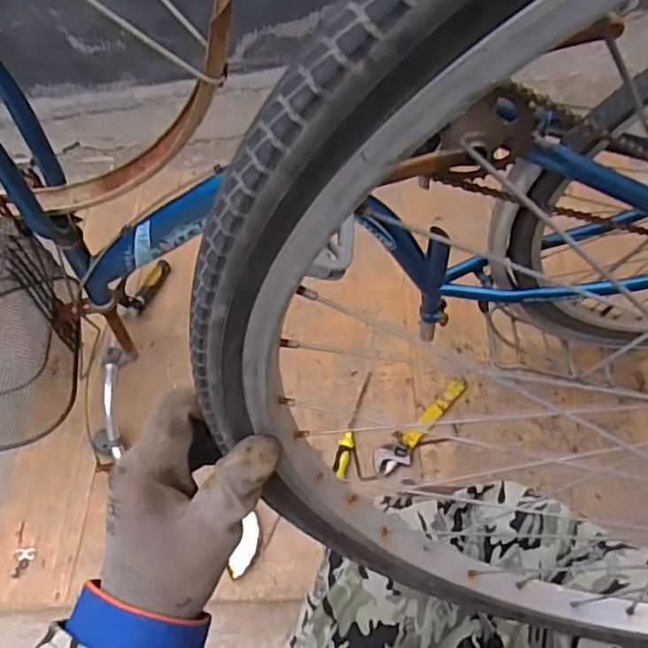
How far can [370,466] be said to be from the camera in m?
1.07

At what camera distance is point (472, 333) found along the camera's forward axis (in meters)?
1.20

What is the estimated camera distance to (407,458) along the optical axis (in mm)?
1072

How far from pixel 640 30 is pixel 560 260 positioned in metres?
0.82

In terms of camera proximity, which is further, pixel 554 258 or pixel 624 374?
pixel 554 258

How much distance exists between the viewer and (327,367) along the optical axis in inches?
46.62

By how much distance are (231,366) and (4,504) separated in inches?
38.65

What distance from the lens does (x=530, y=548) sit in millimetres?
617

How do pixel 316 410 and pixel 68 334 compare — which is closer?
pixel 68 334

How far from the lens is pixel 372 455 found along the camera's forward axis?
1.08 metres

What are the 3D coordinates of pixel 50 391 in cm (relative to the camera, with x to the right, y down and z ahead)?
(-51.7, 12.8, 115.3)

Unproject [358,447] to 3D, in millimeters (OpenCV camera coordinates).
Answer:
(62, 220, 1089)

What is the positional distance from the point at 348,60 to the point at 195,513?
0.24 meters

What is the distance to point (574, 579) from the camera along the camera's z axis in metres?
0.55

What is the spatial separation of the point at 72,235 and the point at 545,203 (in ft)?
2.01

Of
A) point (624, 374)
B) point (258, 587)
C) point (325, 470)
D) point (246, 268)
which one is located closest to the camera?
point (246, 268)

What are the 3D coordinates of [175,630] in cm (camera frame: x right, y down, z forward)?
(-7.6, 15.7, 31.3)

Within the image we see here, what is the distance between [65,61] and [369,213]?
1.14 meters

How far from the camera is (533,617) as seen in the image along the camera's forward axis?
19.27 inches

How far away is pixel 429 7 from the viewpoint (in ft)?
0.45

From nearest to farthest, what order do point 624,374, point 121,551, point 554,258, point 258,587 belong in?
point 121,551
point 258,587
point 624,374
point 554,258

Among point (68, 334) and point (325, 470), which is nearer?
point (325, 470)
